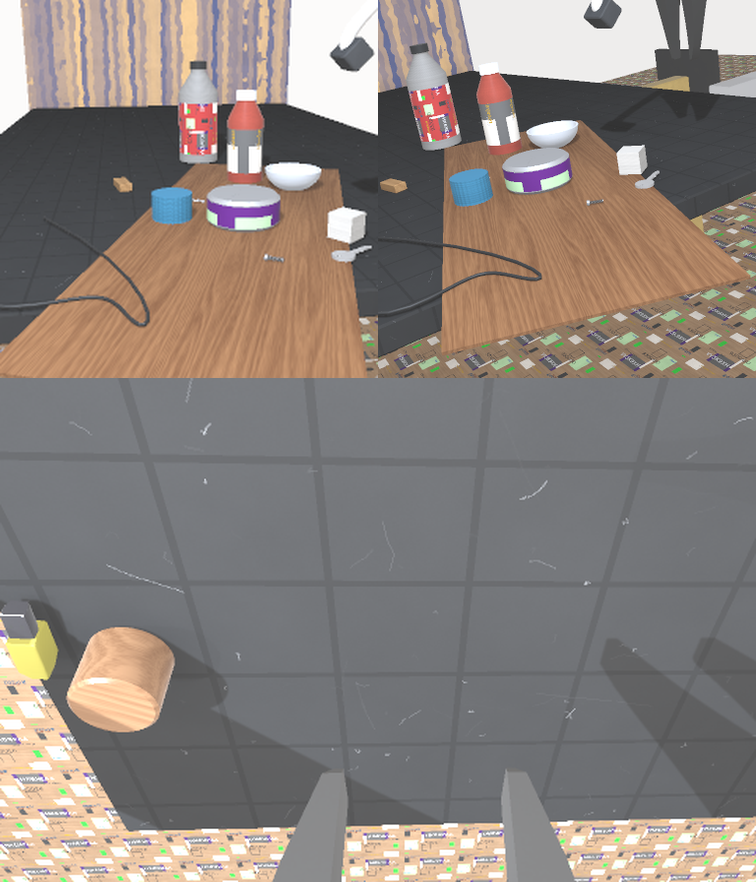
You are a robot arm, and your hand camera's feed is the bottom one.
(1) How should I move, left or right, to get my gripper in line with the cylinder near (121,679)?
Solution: Left
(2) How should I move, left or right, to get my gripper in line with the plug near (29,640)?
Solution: Left
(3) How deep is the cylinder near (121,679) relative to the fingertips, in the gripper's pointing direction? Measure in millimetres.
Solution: 85 mm
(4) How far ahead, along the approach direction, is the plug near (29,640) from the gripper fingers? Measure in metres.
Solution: 0.099 m
